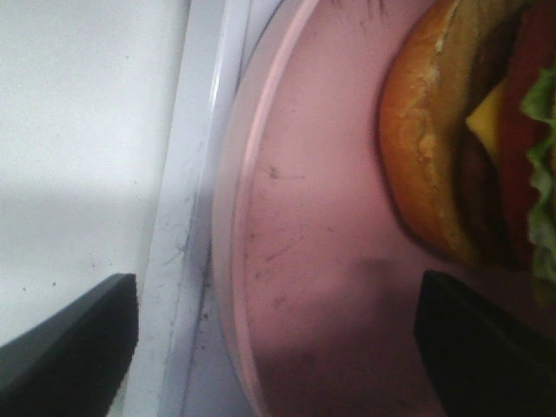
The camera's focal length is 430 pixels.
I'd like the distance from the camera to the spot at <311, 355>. Somewhere near 14.8 centimeters.
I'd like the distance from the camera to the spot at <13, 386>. Somewhere near 6.7 centimeters.
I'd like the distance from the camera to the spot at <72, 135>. Somewhere near 15.3 centimeters.
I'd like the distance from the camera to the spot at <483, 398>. Somewhere near 8.9 centimeters.
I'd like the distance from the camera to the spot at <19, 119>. Somewhere near 14.4 centimeters.
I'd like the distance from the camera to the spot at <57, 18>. Somewhere near 14.7 centimeters.
